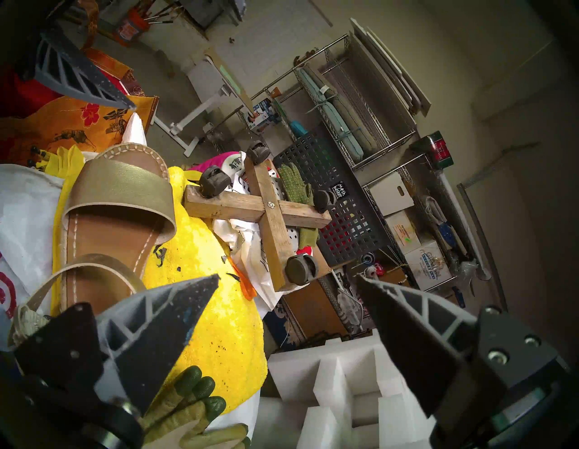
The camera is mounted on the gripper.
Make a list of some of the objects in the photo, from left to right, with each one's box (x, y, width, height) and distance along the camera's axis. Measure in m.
1. brown sandal: [60, 143, 116, 172], 0.176 m
2. orange bucket: [114, 8, 36, 38], 1.617 m
3. green glove: [139, 366, 112, 83], 0.178 m
4. yellow cloth bag: [143, 167, 124, 246], 0.281 m
5. wooden cross with casters: [184, 150, 148, 141], 0.347 m
6. black plastic crate: [274, 130, 115, 137], 0.738 m
7. green glove: [278, 163, 40, 86], 0.558 m
8. white foam block: [313, 357, 40, 71], 0.802 m
9. white cardboard box: [369, 172, 45, 44], 1.891 m
10. white cardboard box: [385, 210, 37, 44], 1.951 m
11. white cardboard box: [405, 239, 47, 52], 1.890 m

